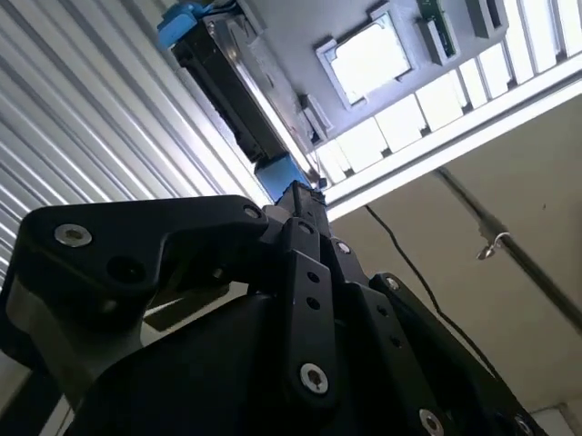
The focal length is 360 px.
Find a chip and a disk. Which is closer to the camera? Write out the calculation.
Chip: at (367, 56), depth ≈ 27.4 cm
Disk: at (226, 74), depth ≈ 15.5 cm
Comparison: 15.5 < 27.4
Closer to the camera: disk
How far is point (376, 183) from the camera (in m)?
0.35
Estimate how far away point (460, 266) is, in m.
1.41
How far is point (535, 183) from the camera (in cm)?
122.7
